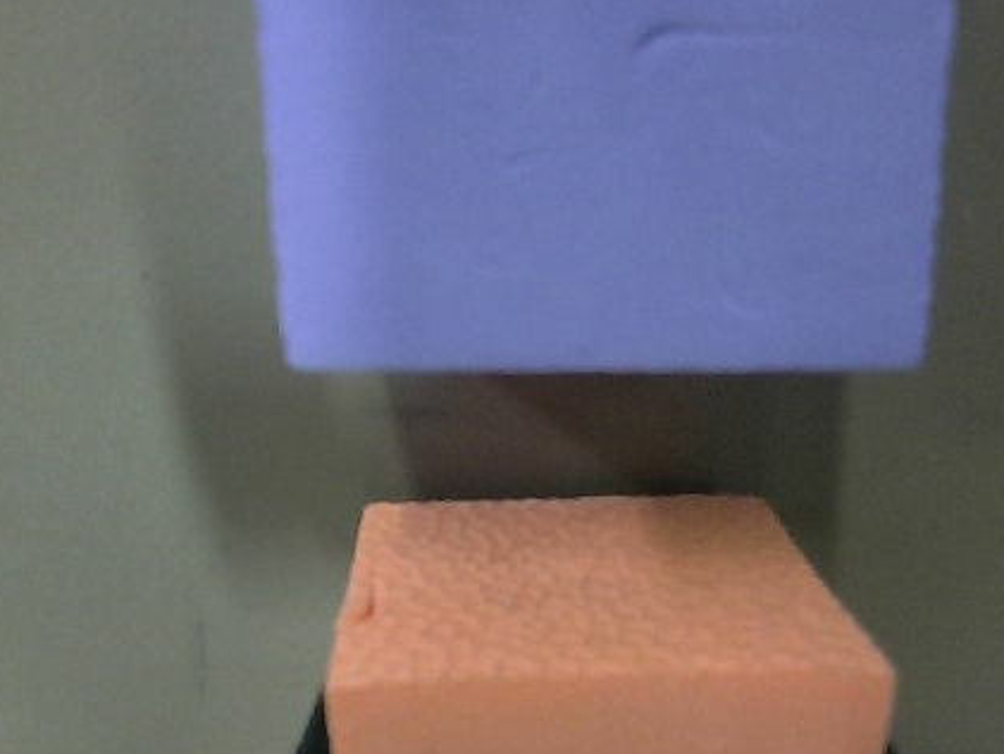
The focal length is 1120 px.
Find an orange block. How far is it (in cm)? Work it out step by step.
Pixel: (609, 709)
Endpoints: (332, 751), (883, 751)
Apparent size = 883 - 332 = 551 px
True size: about 5.7 cm
Depth = focal length * true size / apparent size = 1120 * 5.7 / 551 = 11.6 cm
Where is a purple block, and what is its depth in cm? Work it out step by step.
Pixel: (609, 113)
Endpoints: (265, 116), (943, 116)
Apparent size = 943 - 265 = 678 px
True size: about 6.1 cm
Depth = focal length * true size / apparent size = 1120 * 6.1 / 678 = 10.1 cm
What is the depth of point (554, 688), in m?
0.11
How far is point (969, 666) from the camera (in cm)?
18.0
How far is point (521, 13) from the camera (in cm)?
9.9
